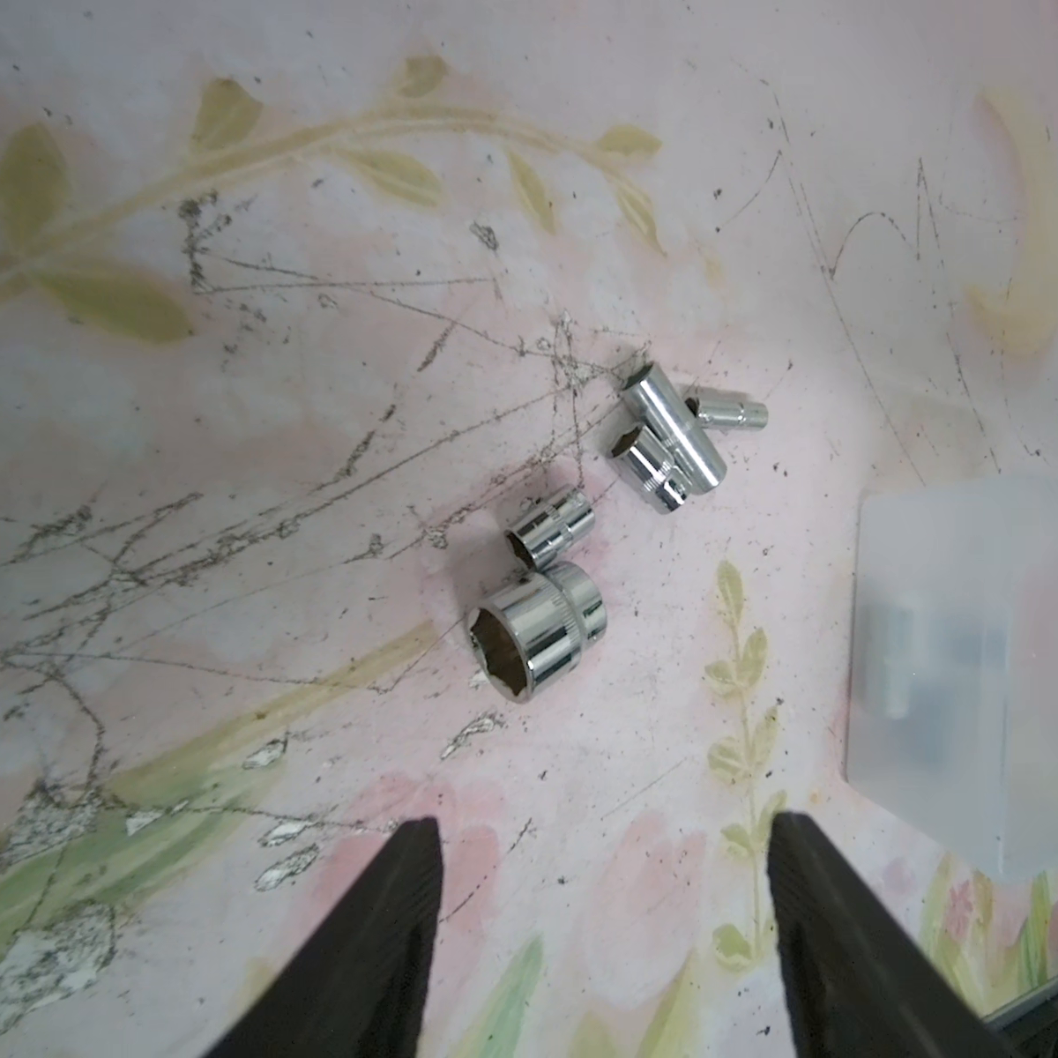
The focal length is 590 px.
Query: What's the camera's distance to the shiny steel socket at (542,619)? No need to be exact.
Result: 7 inches
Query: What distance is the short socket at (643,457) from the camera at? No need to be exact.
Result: 8 inches
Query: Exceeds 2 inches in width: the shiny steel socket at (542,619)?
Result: no
